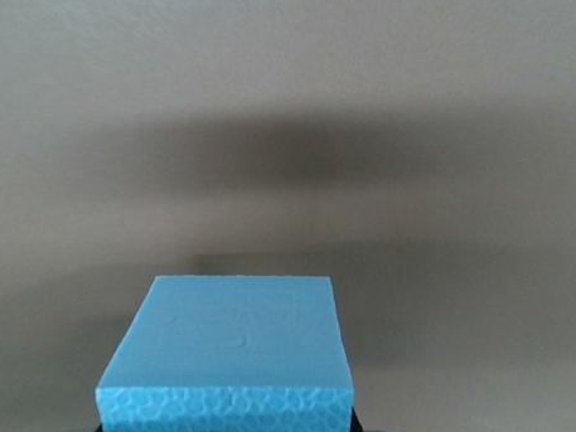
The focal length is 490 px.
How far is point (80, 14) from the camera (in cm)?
16.4
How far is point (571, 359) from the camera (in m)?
0.231
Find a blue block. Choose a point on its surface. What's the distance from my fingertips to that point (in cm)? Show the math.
Where the fingertips would meet: at (237, 404), depth ≈ 16.4 cm
Blue block: at (227, 393), depth ≈ 10.9 cm
Forward = object depth - fingertip depth = 10.9 - 16.4 = -5.5 cm
Right of the fingertips ≈ 0.1 cm
Down from the fingertips ≈ -2.3 cm
Distance = √(forward² + right² + down²) = √((-5.5)² + 0.1² + (-2.3)²) = 6.0 cm
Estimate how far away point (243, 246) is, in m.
0.198
